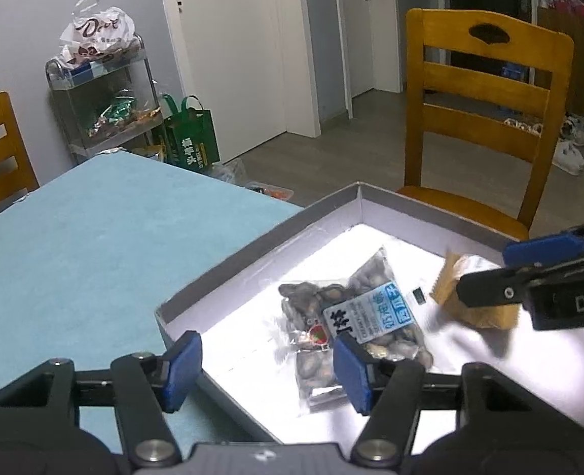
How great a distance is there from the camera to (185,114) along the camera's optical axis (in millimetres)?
1487

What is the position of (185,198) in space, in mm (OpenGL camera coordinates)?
(-117, 43, -404)

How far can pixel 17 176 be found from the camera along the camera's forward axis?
3.342ft

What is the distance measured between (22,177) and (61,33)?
21.99 inches

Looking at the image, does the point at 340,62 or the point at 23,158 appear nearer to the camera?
the point at 23,158

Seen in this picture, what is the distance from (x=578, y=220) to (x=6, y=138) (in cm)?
251.2

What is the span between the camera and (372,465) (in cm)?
5.6

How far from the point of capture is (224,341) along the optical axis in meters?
0.234

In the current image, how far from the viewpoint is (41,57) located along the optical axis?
1026mm

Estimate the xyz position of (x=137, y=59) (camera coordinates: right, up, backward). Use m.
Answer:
(-0.548, 0.653, -1.176)

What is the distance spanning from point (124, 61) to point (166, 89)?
15.52 inches

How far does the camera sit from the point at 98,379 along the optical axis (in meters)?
0.084

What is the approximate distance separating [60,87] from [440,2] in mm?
3626

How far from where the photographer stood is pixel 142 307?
0.900 feet

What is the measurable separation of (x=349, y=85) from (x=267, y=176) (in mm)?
1188

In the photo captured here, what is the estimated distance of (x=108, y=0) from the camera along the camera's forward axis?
3.718 feet

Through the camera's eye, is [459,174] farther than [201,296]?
Yes

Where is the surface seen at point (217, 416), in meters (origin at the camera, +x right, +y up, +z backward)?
(-0.041, -0.102, -0.196)

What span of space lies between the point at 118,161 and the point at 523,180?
6.892 feet

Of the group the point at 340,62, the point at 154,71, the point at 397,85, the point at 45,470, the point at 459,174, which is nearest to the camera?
the point at 45,470

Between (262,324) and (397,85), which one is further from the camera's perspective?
(397,85)

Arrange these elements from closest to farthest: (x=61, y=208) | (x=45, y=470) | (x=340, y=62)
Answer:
(x=45, y=470), (x=61, y=208), (x=340, y=62)

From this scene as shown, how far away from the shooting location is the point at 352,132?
8.016 ft
